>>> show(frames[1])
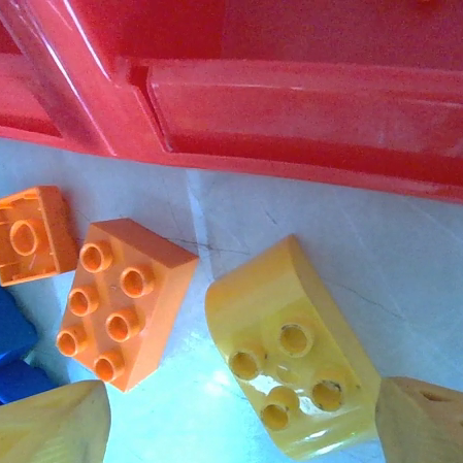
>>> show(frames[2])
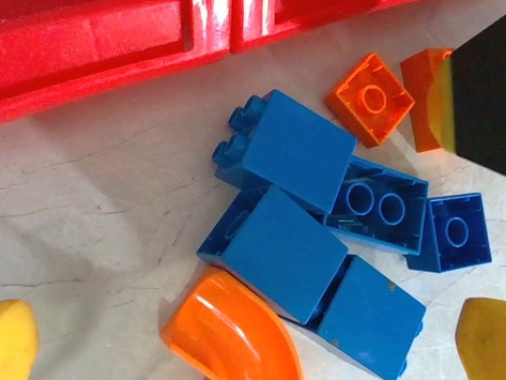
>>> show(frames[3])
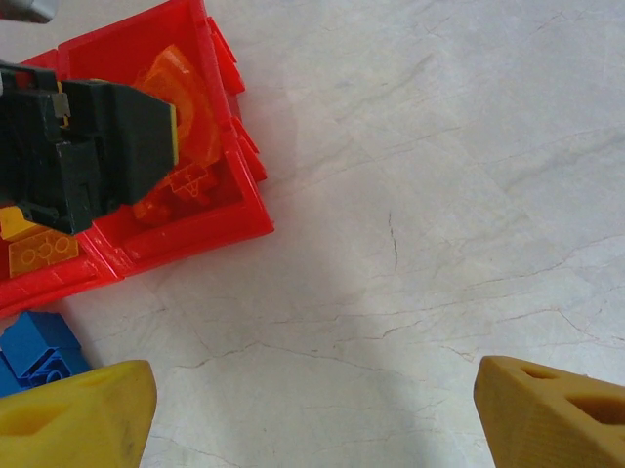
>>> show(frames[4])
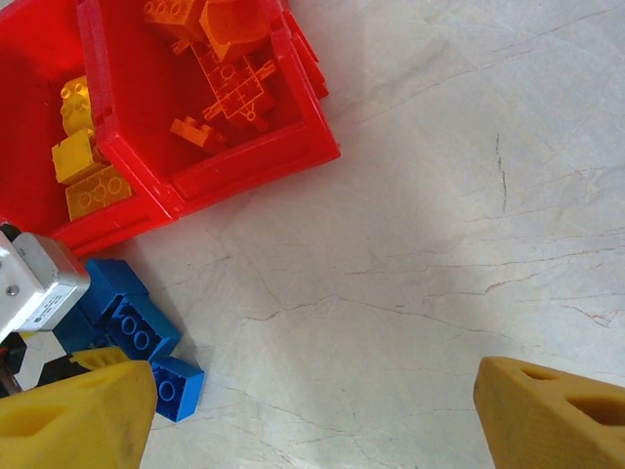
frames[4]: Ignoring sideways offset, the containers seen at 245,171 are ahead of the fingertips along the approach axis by 6.1 in.
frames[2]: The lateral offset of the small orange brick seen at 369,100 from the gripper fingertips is 2.3 in right.
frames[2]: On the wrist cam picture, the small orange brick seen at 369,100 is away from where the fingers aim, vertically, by 0.6 in up.
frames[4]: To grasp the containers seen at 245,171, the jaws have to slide left.
